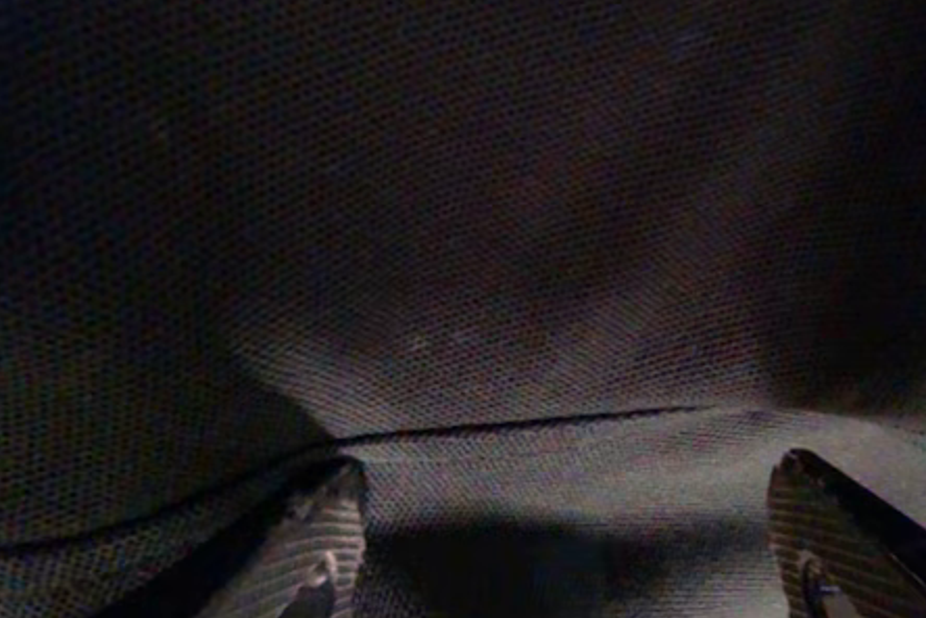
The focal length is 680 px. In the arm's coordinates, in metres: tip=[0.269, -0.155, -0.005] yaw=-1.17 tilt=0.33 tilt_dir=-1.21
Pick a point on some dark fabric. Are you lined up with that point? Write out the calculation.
Dark fabric: at (551, 191)
Going straight down, the gripper lands at: (545, 461)
Gap right in the picture: about 0.001 m
Gap up in the picture: about 0.043 m
Picture right, in the arm's axes = (cos(yaw), sin(yaw)) = (cos(-1.17), sin(-1.17)) = (0.390, -0.921)
Picture up, in the arm's axes = (-sin(yaw), cos(yaw)) = (0.921, 0.390)
Move = gap right * picture right + gap up * picture up = 0.001 * (0.390, -0.921) + 0.043 * (0.921, 0.390) = (0.040, 0.016) m
Target = tip + move = (0.269, -0.155) + (0.040, 0.016) = (0.309, -0.139) m
Length of the move = sqrt(0.040^2 + 0.016^2) = 0.043 m
Lined up (within 0.02 m)? 0.043 >= 0.02, so no
